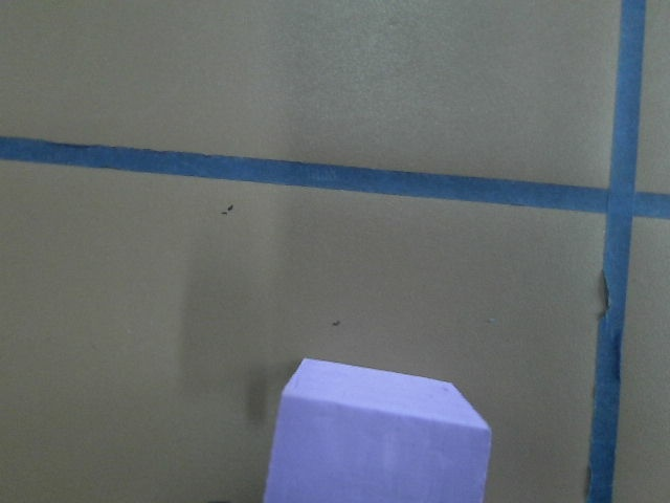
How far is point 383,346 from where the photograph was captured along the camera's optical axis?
195 millimetres

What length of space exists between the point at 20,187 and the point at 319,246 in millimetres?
130

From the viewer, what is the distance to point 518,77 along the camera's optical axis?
199 millimetres

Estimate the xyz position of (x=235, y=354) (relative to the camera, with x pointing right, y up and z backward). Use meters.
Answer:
(-0.041, -0.043, -0.197)

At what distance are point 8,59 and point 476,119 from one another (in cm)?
20.1

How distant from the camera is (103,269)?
0.201 metres

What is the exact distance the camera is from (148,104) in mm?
204

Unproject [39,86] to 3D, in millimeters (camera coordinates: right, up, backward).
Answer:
(-127, 70, -206)

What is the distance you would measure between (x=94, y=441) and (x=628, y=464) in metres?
0.213

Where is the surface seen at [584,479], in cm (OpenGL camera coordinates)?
(9.7, -9.0, -18.9)

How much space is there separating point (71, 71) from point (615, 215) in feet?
0.767

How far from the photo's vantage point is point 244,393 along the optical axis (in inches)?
7.71

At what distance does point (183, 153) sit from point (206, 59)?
41 mm

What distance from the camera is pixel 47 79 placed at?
0.677ft

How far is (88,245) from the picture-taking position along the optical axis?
20.2 centimetres

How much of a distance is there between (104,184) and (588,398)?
215mm

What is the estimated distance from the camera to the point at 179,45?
20.5cm

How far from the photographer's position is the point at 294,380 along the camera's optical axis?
153 mm
